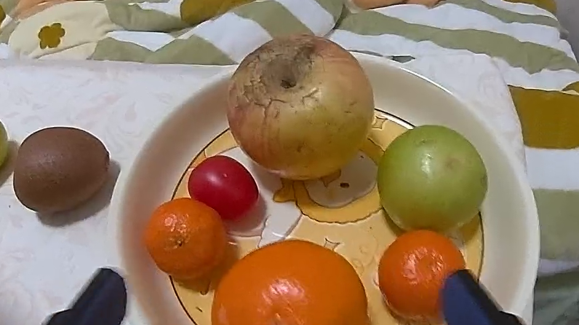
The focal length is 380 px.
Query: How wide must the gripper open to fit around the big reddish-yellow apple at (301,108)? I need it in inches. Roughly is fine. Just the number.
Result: 3
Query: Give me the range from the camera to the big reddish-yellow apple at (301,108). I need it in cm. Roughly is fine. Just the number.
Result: 16
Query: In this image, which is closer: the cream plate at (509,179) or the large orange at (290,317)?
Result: large orange
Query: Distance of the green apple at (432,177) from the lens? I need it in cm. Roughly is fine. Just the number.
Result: 15
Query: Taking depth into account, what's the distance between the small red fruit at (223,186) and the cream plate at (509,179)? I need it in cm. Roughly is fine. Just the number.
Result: 14
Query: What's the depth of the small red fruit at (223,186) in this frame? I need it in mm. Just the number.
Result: 174
